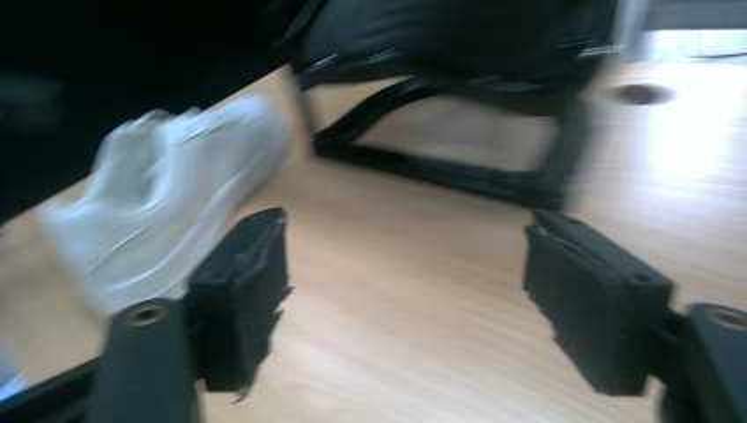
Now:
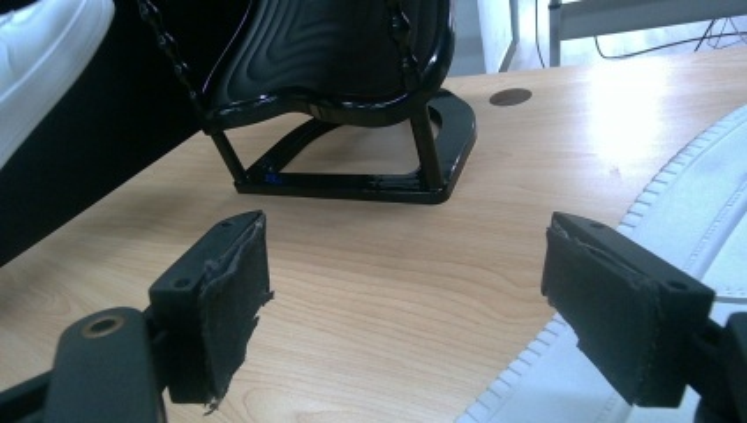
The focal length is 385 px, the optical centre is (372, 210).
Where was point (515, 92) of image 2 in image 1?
[651, 89]
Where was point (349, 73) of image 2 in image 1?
[489, 40]
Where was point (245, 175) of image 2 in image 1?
[323, 137]
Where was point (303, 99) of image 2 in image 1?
[426, 64]
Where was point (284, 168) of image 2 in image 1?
[363, 135]
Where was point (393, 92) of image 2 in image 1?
[552, 75]
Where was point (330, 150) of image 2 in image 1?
[418, 123]
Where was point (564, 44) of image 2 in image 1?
[657, 35]
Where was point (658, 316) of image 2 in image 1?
on the gripper
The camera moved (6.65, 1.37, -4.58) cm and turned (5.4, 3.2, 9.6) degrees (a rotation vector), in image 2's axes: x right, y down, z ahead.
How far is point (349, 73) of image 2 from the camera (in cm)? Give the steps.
In image 1: (489, 40)
Lens distortion: small
Without the rotation = (489, 40) rotated by (-5.4, -3.2, -9.6) degrees = (437, 69)
Parallax in x = 437 - 349 = 88 px
Pixels from centre = 437 - 372 = 65 px
Depth = (focal length * move right - pixels from centre * move ahead) / parallax = (385 * 6.65 - 65 * (-4.58)) / 88 = (2560.25 - (-297.7)) / 88 = 2857.95 / 88 = 32.5 cm
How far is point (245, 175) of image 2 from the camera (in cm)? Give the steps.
In image 1: (323, 137)
Lens distortion: small
Without the rotation = (323, 137) rotated by (-5.4, -3.2, -9.6) degrees = (293, 184)
Parallax in x = 293 - 245 = 48 px
Pixels from centre = 293 - 372 = -79 px
Depth = (focal length * move right - pixels from centre * move ahead) / parallax = (385 * 6.65 - (-79) * (-4.58)) / 48 = (2560.25 - 361.82) / 48 = 2198.43 / 48 = 45.8 cm
